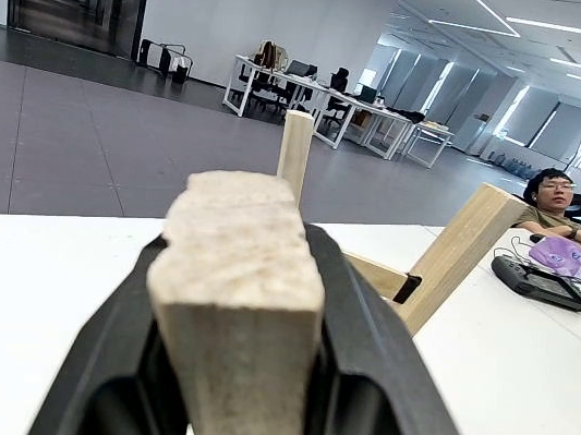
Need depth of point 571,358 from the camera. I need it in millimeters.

~581 mm.

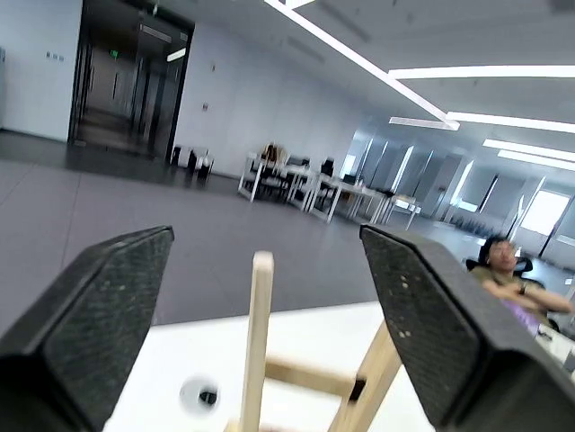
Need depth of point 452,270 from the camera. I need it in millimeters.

~66 mm.

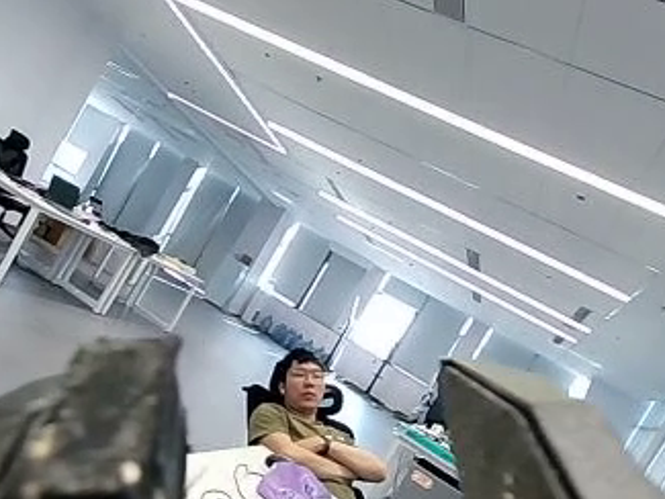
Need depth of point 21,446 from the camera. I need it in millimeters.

~61 mm.

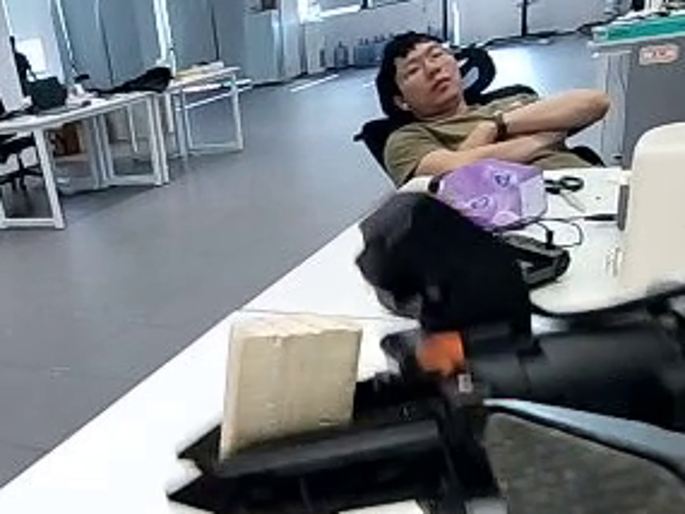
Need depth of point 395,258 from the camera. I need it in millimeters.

~259 mm.

